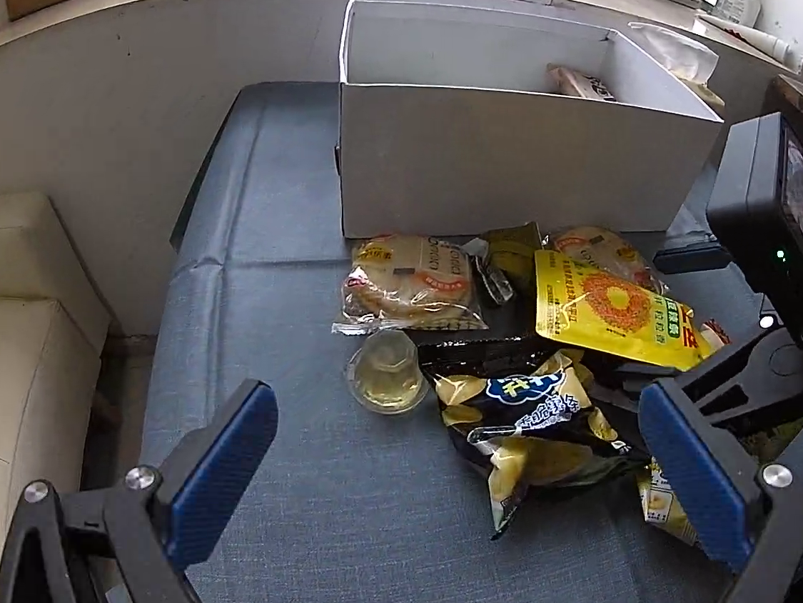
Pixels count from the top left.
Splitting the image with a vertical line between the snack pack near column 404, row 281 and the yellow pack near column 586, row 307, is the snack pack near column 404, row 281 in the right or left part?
Left
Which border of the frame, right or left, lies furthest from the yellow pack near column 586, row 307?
Left
